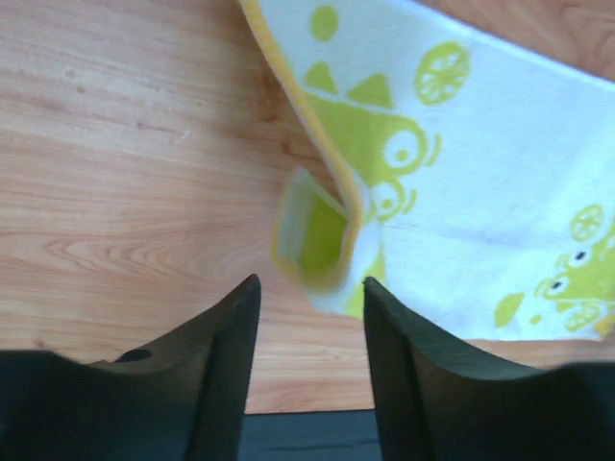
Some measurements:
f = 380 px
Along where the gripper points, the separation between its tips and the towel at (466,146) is 12.1 centimeters.
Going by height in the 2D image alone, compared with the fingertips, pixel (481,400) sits lower.
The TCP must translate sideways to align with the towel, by 10.0 centimeters to the right.
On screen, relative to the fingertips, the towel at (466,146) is higher.
